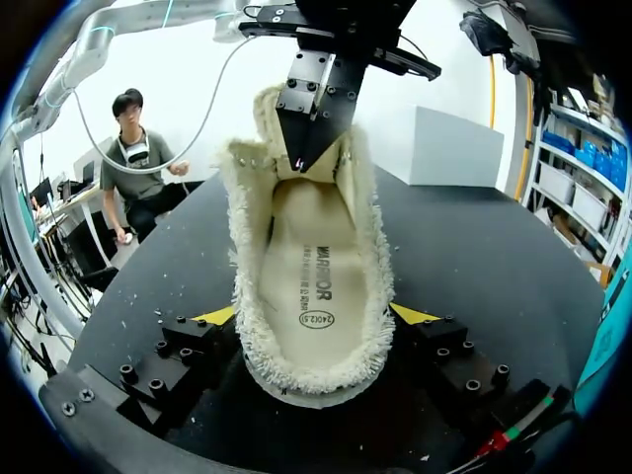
From where the picture was taken, the spot at pixel (231, 126) is about 1.328 metres away.
Relative to the camera, the spot at pixel (190, 208) sits at a depth of 0.274 metres.
When the spot at pixel (439, 89) and the spot at pixel (438, 112) are compared by distance to the camera, the closer is the spot at pixel (438, 112).
By my estimate, the spot at pixel (453, 151) is 0.311 metres from the camera.
Seen from the camera, the spot at pixel (162, 336) lies at a depth of 0.101 metres.
Relative to the camera, the spot at pixel (264, 375) sits at a depth of 0.067 metres.
